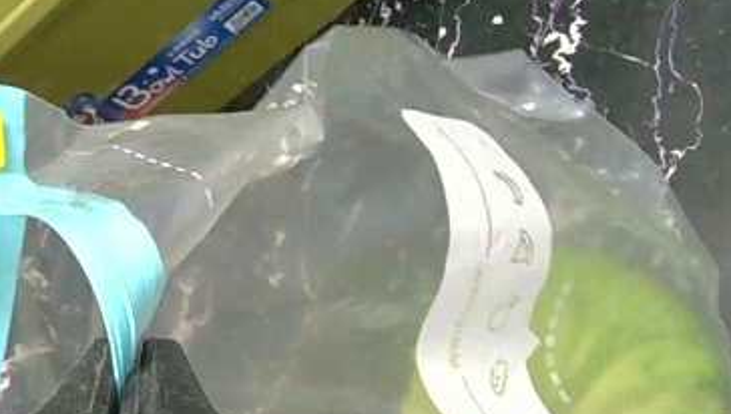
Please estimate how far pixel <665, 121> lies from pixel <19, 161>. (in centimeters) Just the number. 28.6
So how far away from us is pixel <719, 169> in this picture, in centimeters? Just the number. 36.9
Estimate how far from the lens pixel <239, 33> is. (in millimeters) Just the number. 416
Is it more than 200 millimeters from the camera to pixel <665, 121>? yes
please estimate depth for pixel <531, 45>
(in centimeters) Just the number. 42.0
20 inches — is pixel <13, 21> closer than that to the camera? yes
